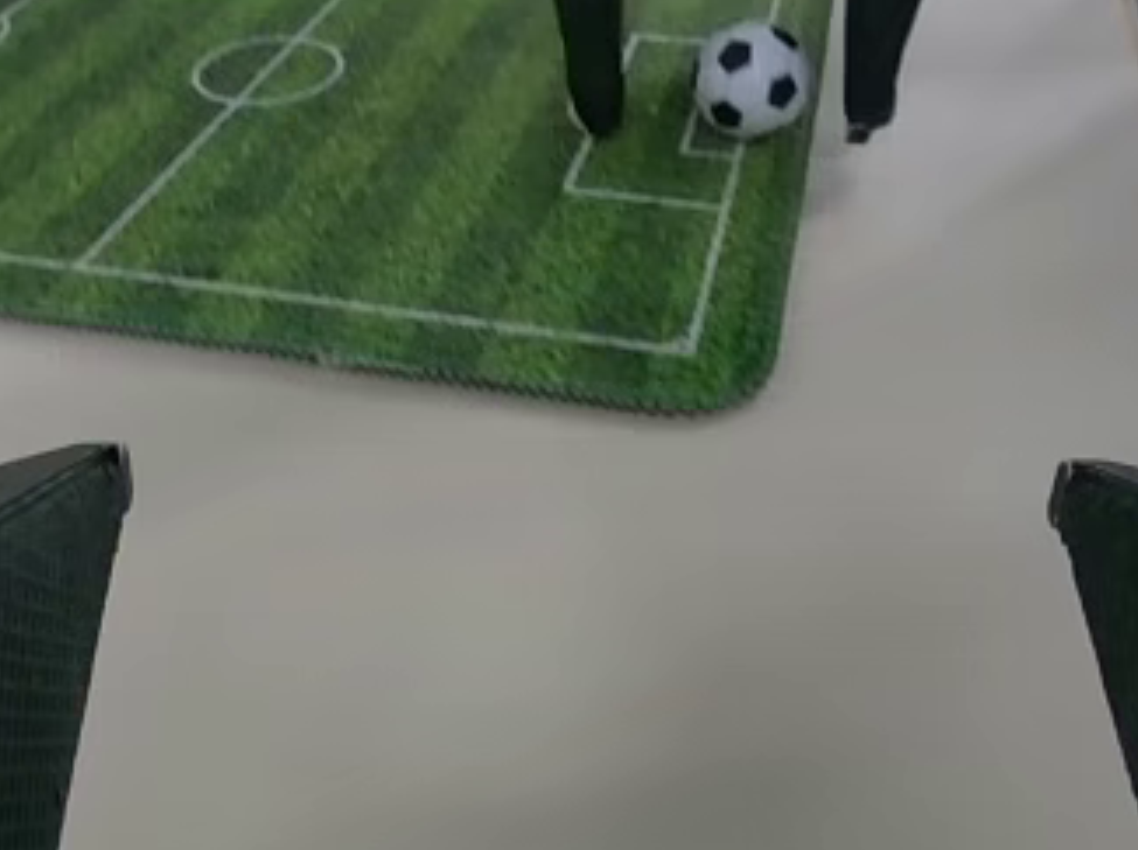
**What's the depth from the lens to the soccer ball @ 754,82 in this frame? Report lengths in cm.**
Around 26 cm

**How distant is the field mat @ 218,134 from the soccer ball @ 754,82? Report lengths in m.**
Around 0.10 m

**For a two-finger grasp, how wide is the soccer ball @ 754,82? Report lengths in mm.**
Around 22 mm

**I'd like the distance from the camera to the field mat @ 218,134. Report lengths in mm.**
Around 273 mm

